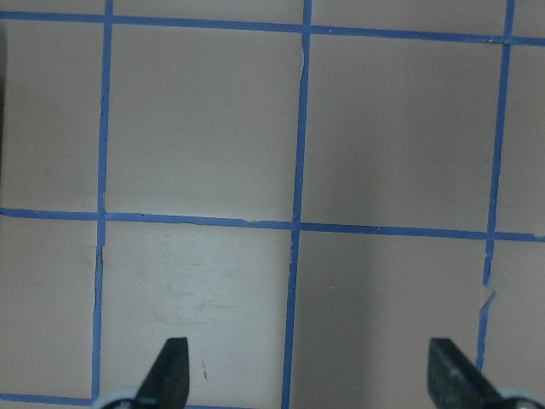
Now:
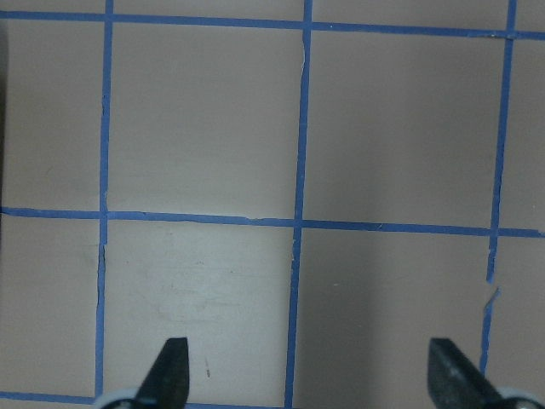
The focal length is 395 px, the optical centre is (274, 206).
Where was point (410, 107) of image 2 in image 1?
[408, 111]
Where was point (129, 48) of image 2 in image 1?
[128, 50]
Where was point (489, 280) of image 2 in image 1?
[485, 284]
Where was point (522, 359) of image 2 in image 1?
[517, 362]
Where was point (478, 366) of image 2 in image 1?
[476, 367]
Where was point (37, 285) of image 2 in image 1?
[34, 286]
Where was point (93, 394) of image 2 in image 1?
[89, 396]
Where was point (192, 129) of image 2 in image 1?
[190, 132]
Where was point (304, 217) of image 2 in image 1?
[302, 220]
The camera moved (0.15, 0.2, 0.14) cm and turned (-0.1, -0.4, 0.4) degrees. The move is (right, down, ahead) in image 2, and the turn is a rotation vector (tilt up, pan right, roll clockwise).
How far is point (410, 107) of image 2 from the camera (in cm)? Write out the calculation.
Match in image 1: (408, 111)
Lens distortion: small
With the camera's turn undone = (408, 111) rotated by (0.1, 0.4, -0.4) degrees = (410, 109)
Parallax in y = 109 − 107 = 2 px, too small to triangulate
Depth by eye ≈ 47.8 cm
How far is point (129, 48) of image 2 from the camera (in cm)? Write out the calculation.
Match in image 1: (128, 50)
Lens distortion: small
With the camera's turn undone = (128, 50) rotated by (0.1, 0.4, -0.4) degrees = (130, 51)
Parallax in y = 51 − 48 = 3 px, too small to triangulate
Depth by eye ≈ 47.7 cm
